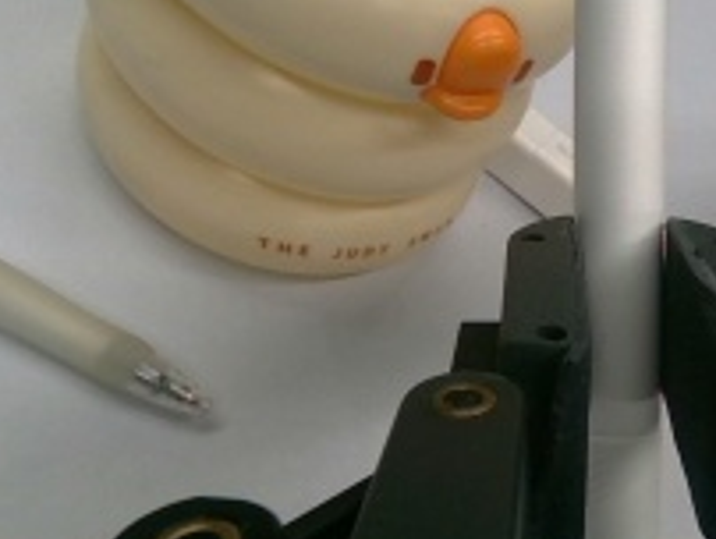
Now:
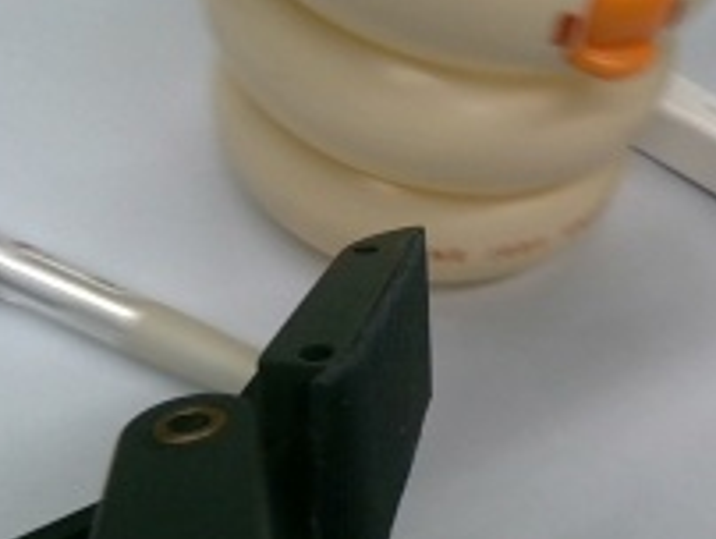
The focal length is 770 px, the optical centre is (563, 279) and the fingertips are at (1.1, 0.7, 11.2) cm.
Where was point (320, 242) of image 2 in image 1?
[173, 220]
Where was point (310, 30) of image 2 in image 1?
[188, 26]
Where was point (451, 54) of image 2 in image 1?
[320, 75]
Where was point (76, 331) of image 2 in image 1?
out of view
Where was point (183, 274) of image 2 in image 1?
[22, 231]
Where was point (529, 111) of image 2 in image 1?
[386, 134]
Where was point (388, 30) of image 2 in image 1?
[266, 44]
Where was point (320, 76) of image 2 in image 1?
[193, 70]
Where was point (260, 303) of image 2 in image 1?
[102, 269]
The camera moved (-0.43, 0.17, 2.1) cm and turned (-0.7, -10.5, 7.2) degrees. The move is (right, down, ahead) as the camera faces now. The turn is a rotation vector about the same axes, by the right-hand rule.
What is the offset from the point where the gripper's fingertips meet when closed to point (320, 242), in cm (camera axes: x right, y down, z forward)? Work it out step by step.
Same point in image 1: (173, 220)
Lens distortion: small, but the parallax is too slight for a reliable depth
Estimated depth ≈ 16.8 cm
Right of the camera = (x − centre x) × depth ÷ focal length = (320 − 563) × 16.8 ÷ 770 = -5.3 cm
Down from the camera = (y − centre y) × depth ÷ focal length = (242 − 279) × 16.8 ÷ 770 = -0.8 cm
From the fingertips = (right, down, depth) − fingertips = (-5.3, -0.8, 16.8) − (1.1, 0.7, 11.2) = (-6.4, -1.5, 5.6) cm
Would the fingertips close on that exact spot? no
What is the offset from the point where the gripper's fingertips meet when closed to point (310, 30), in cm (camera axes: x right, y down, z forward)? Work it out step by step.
Same point in image 1: (188, 26)
Lens distortion: small
With the camera's turn undone = (188, 26) rotated by (0.7, 10.5, -7.2) degrees = (322, 71)
Shift in y = 71 − 30 = 41 px
Pixels from centre = 71 − 279 = -208 px
Depth = (focal length × move down − pixels from centre × move ahead) ÷ shift = (770 × 0.17 − (-208) × 2.1) ÷ 41 = (130.9 − (-436.8)) ÷ 41 = 567.7 ÷ 41 = 13.8 cm
Right of the camera = (x − centre x) × depth ÷ focal length = (310 − 563) × 13.8 ÷ 770 = -4.5 cm
Down from the camera = (y − centre y) × depth ÷ focal length = (30 − 279) × 13.8 ÷ 770 = -4.5 cm
From the fingertips = (right, down, depth) − fingertips = (-4.5, -4.5, 13.8) − (1.1, 0.7, 11.2) = (-5.6, -5.2, 2.6) cm
Would the fingertips close on that exact spot? no
